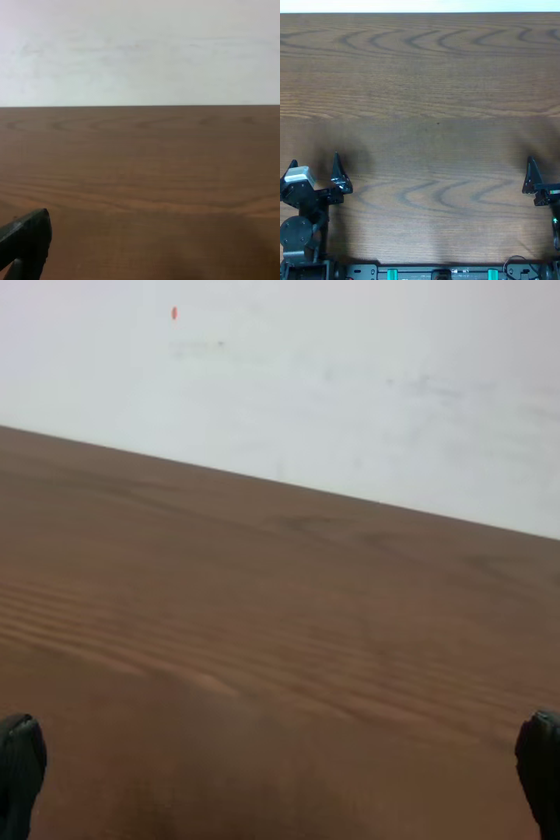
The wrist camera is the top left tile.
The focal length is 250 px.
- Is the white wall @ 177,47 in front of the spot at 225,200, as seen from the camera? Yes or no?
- no
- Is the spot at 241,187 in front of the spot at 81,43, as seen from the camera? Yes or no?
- yes
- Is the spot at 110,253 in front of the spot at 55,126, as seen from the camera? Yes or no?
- yes
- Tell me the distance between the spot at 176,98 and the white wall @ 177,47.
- 11.6 cm
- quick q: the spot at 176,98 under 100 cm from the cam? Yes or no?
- yes
